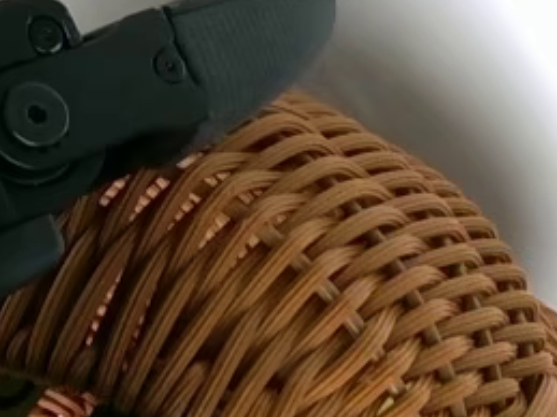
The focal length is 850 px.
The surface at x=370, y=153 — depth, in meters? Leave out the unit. 0.141
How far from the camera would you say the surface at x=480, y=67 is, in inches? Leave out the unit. 8.2
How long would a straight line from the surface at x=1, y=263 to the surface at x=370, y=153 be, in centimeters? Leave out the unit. 7.6
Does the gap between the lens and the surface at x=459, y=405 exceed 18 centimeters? no
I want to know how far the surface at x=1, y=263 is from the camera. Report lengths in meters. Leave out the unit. 0.079
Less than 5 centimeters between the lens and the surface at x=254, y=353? no
